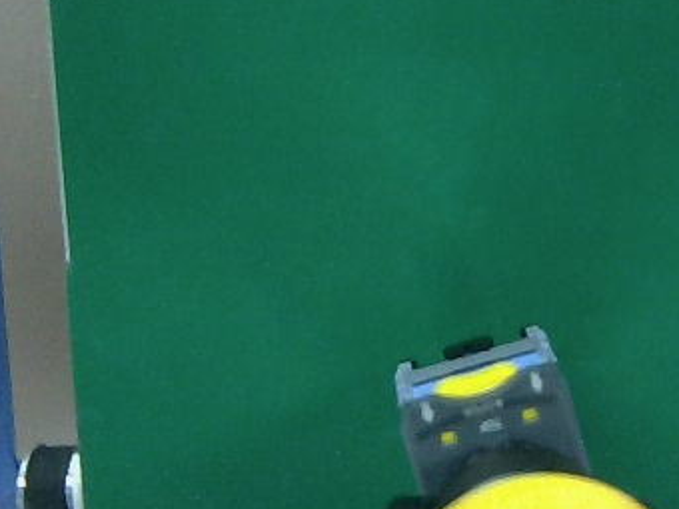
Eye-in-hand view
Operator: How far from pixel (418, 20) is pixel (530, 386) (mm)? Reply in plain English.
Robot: I get 78 mm.
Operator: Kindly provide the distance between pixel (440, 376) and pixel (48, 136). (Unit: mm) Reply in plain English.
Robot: Roughly 153 mm.
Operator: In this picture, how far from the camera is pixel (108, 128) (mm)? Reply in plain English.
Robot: It's about 198 mm away.
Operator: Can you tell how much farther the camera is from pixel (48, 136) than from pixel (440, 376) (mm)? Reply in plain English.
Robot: 100 mm.
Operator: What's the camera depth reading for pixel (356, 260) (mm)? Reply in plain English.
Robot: About 202 mm.
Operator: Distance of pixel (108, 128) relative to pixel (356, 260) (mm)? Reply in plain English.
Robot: Close to 58 mm.
